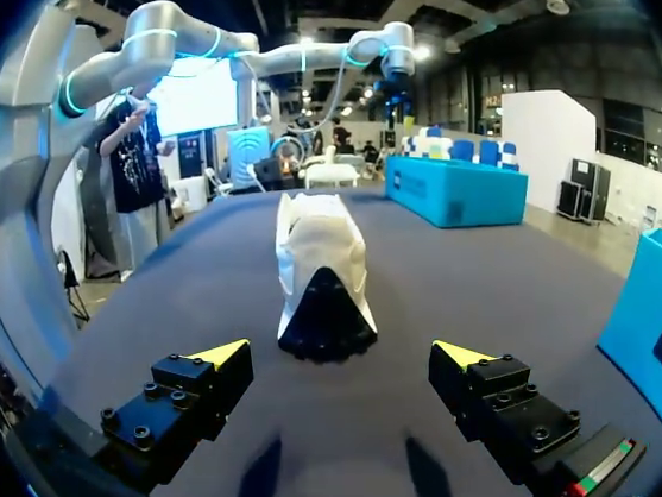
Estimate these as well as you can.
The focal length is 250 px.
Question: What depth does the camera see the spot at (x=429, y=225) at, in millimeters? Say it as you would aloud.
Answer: Five hundred thirty-seven millimetres.

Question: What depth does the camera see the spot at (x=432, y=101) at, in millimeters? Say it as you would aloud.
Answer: Five thousand eight hundred sixty-six millimetres.

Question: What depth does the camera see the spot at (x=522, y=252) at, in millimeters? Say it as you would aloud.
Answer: Three hundred eighty-five millimetres.

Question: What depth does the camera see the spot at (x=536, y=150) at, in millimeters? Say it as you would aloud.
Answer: Three thousand six hundred ten millimetres.

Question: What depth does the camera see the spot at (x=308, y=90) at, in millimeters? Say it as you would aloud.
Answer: Five thousand nine hundred forty-nine millimetres.

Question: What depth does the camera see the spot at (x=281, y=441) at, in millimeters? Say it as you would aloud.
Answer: One hundred thirty-one millimetres.

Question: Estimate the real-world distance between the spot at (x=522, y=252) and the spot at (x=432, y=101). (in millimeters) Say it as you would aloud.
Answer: Seven thousand three hundred sixty-one millimetres.

